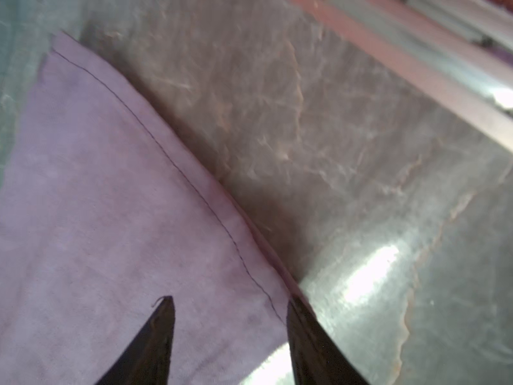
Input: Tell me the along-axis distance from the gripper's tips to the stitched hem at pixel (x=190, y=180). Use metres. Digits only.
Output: 0.063
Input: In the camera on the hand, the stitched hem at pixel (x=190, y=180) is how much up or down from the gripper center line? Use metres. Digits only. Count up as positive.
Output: 0.030
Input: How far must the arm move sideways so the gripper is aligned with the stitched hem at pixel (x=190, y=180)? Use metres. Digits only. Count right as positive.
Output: -0.025
